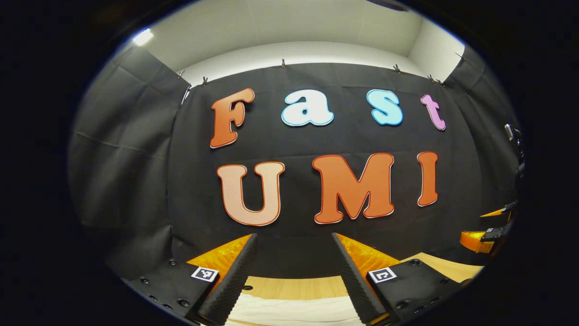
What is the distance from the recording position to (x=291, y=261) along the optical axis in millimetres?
585

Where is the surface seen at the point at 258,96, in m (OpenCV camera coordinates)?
(-0.158, -0.389, 0.706)

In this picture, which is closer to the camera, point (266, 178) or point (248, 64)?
point (266, 178)

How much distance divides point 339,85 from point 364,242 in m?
0.875

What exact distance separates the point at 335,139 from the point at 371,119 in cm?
22.1

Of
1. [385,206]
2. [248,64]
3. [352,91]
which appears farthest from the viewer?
[248,64]

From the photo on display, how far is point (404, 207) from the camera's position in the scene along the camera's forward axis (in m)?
0.532

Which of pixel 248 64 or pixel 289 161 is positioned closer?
pixel 289 161

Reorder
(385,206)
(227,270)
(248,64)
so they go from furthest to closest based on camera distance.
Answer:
(248,64)
(385,206)
(227,270)

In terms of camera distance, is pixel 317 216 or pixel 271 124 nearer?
pixel 317 216

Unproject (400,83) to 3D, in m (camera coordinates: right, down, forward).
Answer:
(0.679, -0.577, 0.638)

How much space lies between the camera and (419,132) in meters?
0.574

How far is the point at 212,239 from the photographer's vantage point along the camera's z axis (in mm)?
629

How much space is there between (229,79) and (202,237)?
1.051 m

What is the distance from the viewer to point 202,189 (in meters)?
0.673

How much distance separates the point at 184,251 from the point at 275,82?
1.139 metres

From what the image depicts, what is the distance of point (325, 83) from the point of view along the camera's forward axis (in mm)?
684

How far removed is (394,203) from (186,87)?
1.728m

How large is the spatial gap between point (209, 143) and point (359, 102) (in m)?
0.782

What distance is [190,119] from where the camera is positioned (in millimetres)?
755

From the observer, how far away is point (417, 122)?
1.911 ft

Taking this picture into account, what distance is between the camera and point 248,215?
62.8cm

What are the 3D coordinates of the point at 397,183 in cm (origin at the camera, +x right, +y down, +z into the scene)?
(47.6, 9.8, 55.1)
